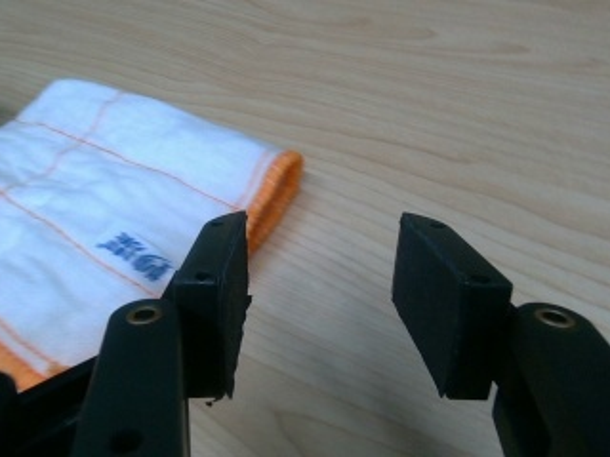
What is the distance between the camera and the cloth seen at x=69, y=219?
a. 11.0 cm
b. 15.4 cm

b. 15.4 cm

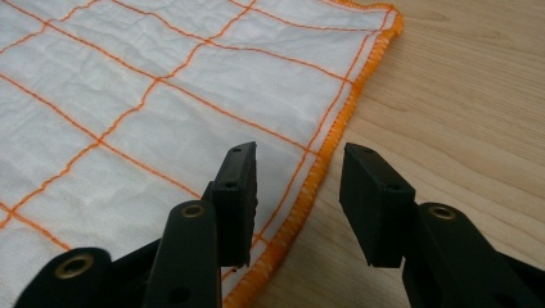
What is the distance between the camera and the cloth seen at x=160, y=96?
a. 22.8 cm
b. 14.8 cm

b. 14.8 cm

